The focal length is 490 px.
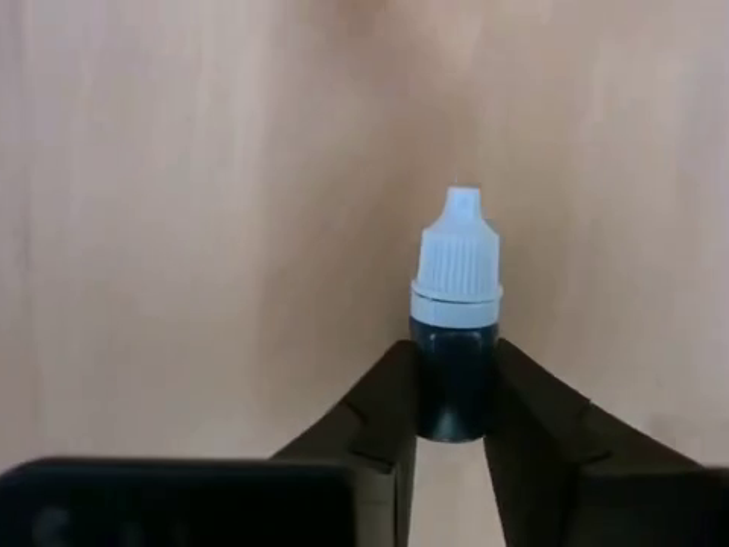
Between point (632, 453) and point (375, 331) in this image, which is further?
point (375, 331)

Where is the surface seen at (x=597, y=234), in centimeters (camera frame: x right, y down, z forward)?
(5.1, -0.8, 10.5)

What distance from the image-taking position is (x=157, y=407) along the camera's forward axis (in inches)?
4.13

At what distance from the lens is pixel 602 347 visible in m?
0.109

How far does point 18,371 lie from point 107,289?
0.025 meters

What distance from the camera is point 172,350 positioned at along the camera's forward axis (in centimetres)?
10.3

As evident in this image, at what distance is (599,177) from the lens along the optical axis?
4.07 inches

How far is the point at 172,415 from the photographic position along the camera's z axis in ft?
0.345

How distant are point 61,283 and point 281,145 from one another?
0.169 ft

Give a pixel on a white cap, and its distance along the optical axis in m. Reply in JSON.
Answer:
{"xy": [457, 262], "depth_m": 0.092}

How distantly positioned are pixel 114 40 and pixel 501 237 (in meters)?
0.085

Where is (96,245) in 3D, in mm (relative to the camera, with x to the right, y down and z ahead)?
(-53, -6, 99)

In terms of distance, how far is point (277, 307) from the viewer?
103 mm

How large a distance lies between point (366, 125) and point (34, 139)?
63 millimetres

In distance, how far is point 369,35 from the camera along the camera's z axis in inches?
3.79

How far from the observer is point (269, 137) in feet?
0.322

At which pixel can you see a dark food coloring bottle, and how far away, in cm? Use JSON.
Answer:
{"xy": [456, 373], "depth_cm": 9.2}

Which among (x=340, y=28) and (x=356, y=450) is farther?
(x=340, y=28)
